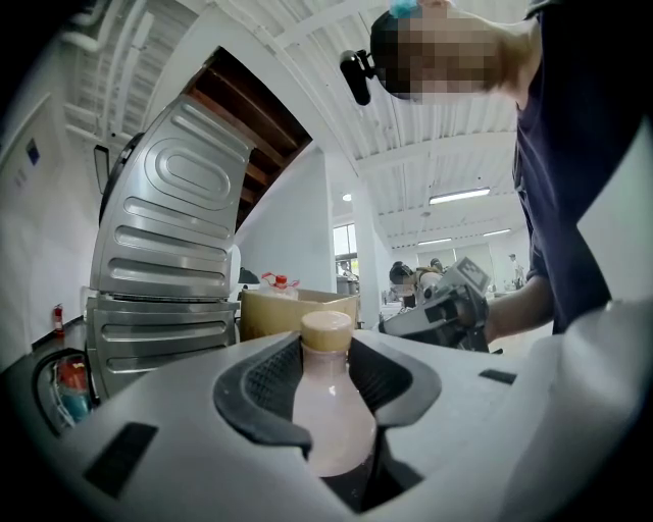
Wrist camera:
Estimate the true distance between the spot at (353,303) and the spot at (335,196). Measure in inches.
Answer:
90.9 in
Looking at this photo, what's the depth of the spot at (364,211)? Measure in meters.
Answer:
2.129 m
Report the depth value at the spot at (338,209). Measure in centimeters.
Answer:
318.5 cm
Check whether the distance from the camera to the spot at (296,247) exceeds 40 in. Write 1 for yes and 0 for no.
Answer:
1
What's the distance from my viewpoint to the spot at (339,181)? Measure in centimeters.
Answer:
205.6 cm
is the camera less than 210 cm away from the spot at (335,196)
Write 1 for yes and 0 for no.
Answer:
0
